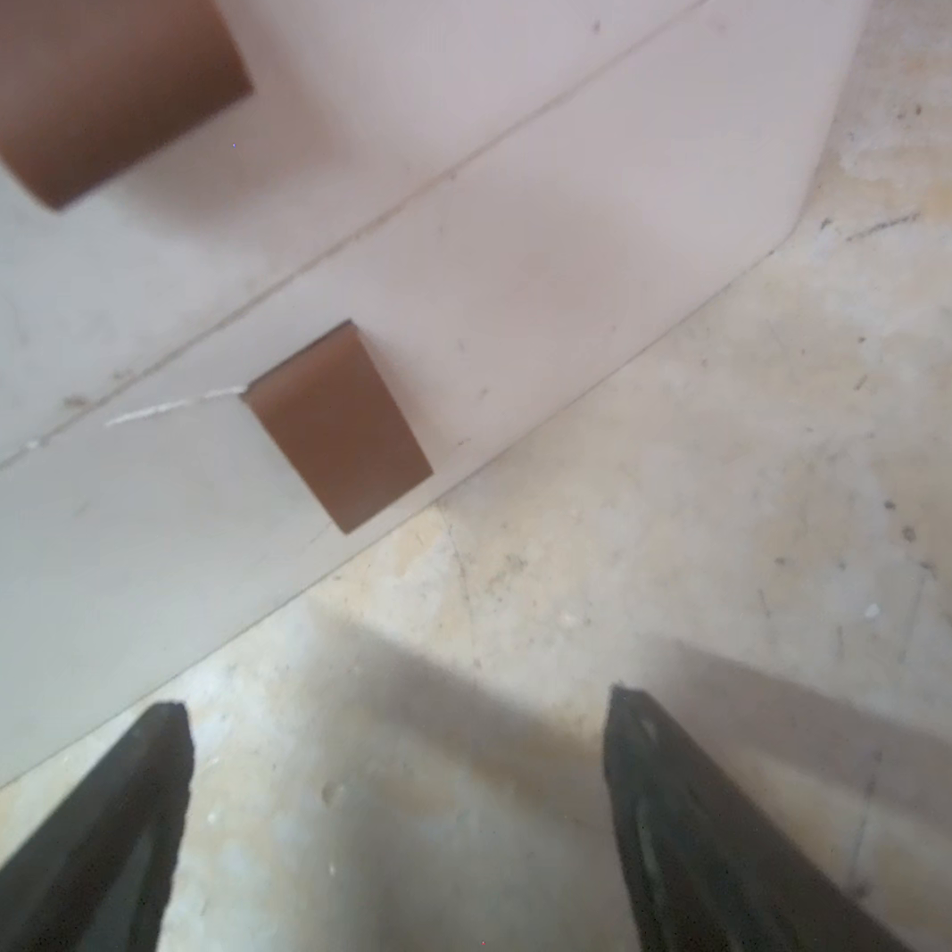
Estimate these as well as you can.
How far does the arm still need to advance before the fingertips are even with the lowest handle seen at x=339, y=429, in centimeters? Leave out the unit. 2.4
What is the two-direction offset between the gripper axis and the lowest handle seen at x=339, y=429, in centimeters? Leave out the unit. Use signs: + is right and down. -0.9, -4.1
